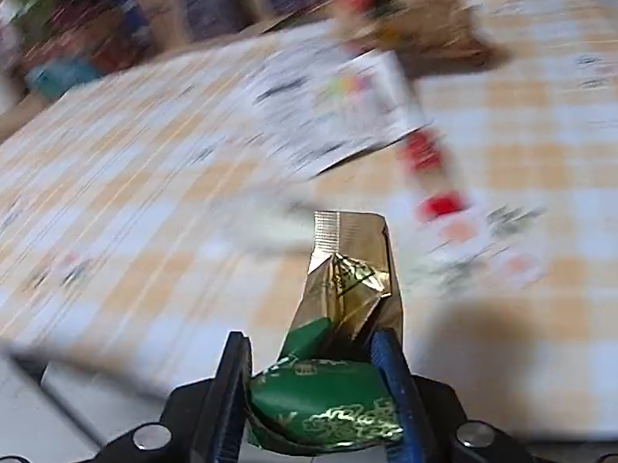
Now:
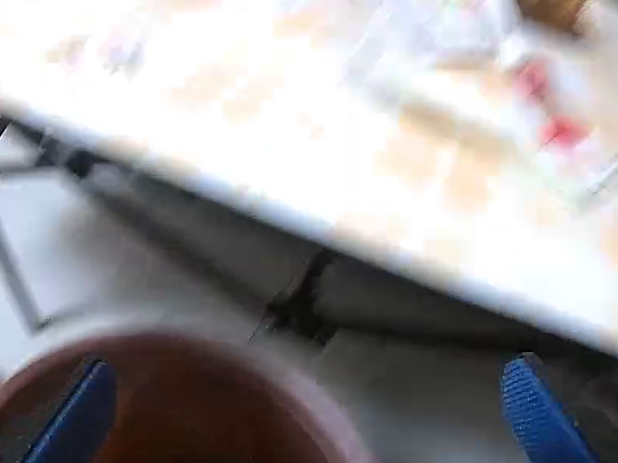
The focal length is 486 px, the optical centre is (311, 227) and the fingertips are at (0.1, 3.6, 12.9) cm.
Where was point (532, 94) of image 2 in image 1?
[415, 171]
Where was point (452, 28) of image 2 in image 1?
[343, 122]
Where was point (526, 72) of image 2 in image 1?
[409, 148]
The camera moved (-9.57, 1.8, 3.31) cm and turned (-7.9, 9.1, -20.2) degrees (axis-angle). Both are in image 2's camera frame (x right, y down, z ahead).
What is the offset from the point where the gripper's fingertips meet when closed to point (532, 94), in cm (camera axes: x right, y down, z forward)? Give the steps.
In image 1: (415, 171)
Lens distortion: too large to triangulate
Estimated depth ≈ 26.0 cm
Right of the camera ≈ 13.1 cm
Down from the camera ≈ -7.9 cm
From the fingertips = (right, down, depth) − fingertips = (13.1, -7.9, 26.0) − (0.1, 3.6, 12.9) = (13.0, -11.5, 13.1) cm
Is that point where the fingertips would close? no
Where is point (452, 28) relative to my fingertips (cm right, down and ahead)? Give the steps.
In image 1: (343, 122)
Lens distortion: too large to triangulate
Estimated depth ≈ 30.2 cm
Right of the camera ≈ 9.6 cm
Down from the camera ≈ -13.6 cm
From the fingertips = (right, down, depth) − fingertips = (9.6, -13.6, 30.2) − (0.1, 3.6, 12.9) = (9.5, -17.2, 17.3) cm
Is that point where the fingertips would close? no
